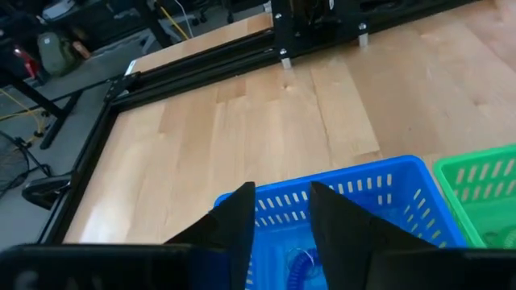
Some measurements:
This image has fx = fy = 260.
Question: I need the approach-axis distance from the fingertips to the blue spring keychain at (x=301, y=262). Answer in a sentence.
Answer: The fingertips would come level with the blue spring keychain at (x=301, y=262) after a forward move of 0.067 metres.

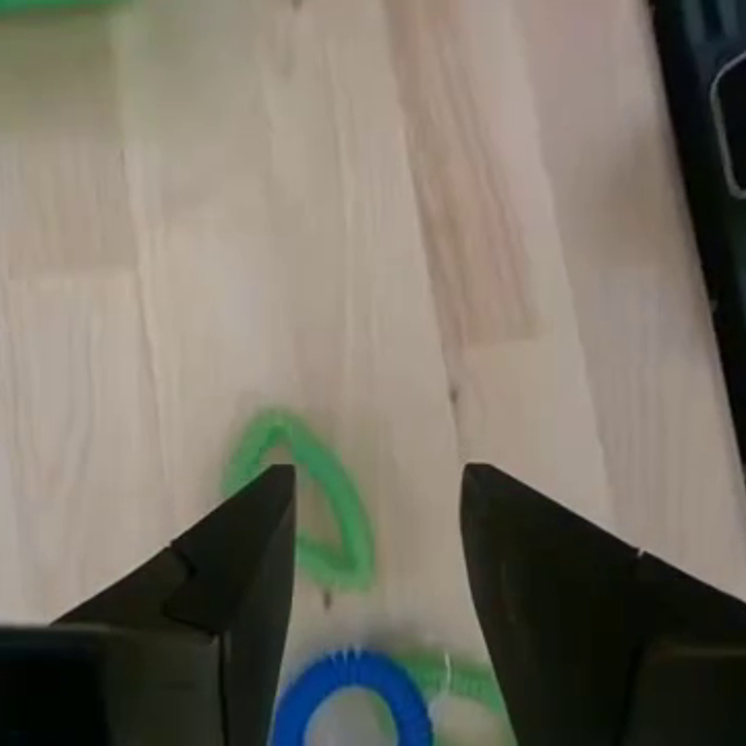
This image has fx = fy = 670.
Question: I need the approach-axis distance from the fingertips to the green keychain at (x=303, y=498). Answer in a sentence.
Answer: The fingertips would come level with the green keychain at (x=303, y=498) after a forward move of 0.087 metres.

